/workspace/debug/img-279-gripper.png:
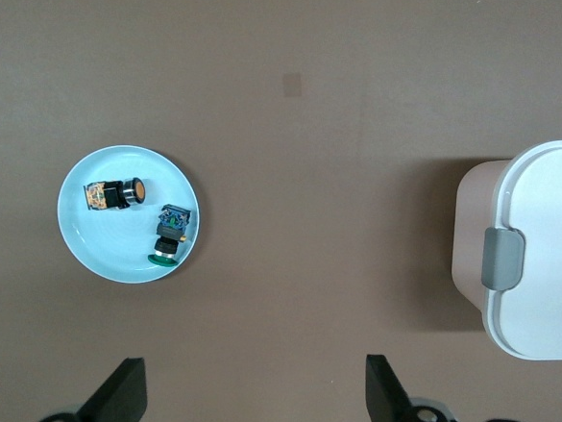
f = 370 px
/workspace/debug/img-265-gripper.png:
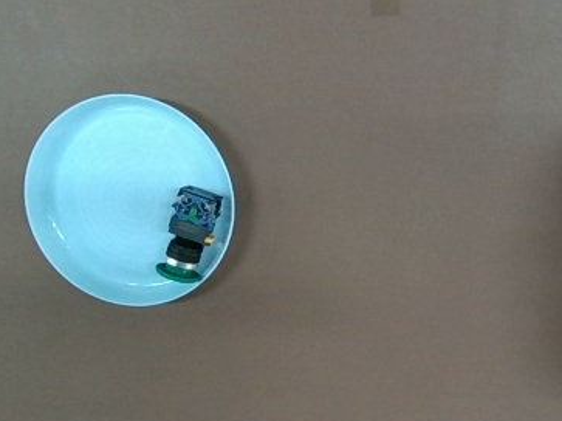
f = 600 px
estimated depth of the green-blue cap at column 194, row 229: 51.1cm
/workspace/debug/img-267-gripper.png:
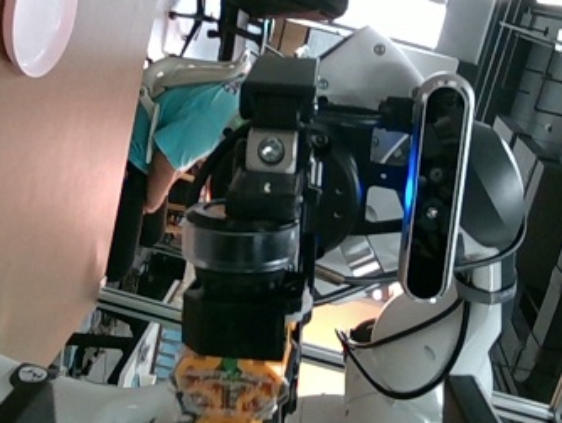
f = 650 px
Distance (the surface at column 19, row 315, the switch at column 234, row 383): 88.4cm
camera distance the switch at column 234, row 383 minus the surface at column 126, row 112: -104.7cm
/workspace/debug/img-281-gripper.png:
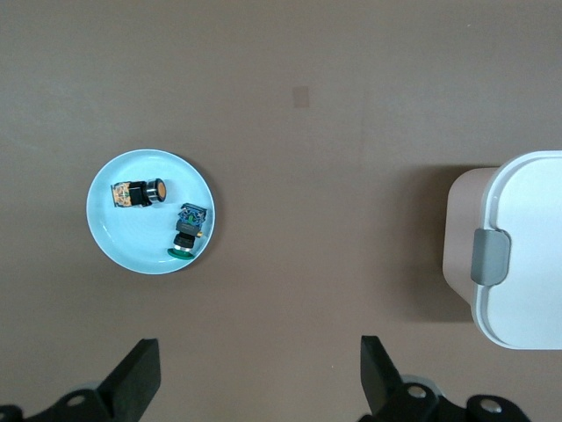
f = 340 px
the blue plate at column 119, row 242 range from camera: 51.6cm
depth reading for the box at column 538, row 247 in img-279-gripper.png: 36.8cm
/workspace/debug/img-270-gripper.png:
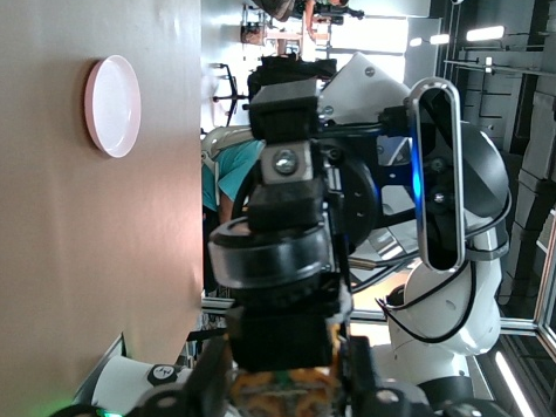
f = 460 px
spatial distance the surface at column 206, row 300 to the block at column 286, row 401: 144.0cm
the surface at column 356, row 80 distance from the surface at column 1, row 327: 55.7cm
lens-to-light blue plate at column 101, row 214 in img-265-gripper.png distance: 55.4cm
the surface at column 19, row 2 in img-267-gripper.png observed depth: 79.2cm
